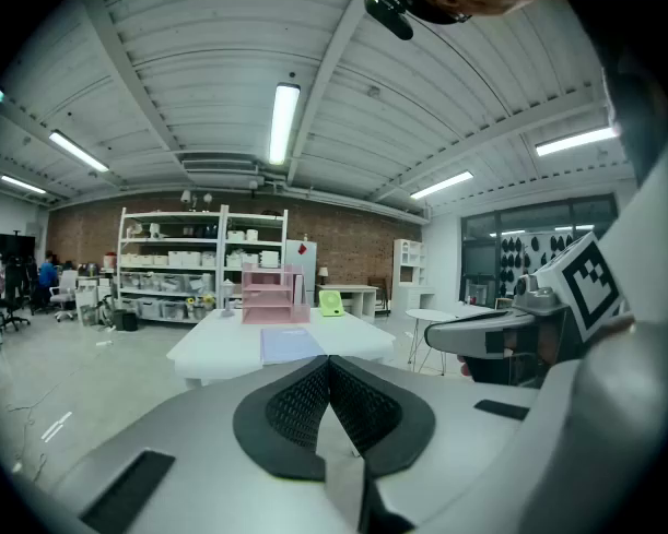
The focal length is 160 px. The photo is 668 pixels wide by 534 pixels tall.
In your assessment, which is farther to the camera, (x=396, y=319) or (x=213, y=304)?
(x=396, y=319)

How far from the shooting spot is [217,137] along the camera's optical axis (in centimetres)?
171.6

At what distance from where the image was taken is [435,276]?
157.63 inches

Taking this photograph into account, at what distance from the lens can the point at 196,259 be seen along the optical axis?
2082 millimetres

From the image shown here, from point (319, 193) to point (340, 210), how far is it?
0.727m

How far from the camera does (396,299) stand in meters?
3.881

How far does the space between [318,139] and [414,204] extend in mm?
3033

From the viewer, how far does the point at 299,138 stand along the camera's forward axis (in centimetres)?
178.1

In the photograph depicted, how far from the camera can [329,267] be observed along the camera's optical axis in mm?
3539

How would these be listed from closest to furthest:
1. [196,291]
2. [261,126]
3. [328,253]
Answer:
[261,126], [196,291], [328,253]

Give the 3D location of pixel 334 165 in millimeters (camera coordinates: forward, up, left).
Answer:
(2634, 1773, -13)

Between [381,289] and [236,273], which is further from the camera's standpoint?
[381,289]

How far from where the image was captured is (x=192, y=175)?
6.848ft

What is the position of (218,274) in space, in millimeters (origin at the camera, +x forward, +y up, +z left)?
(2181, -105, 1753)

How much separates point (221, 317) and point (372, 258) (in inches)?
139.74

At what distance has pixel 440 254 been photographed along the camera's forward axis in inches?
155.94

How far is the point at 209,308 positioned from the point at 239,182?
2262 millimetres

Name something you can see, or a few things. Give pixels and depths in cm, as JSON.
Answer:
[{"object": "organizer", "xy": [267, 296], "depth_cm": 74.0}, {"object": "notebook", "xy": [290, 343], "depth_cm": 51.1}]
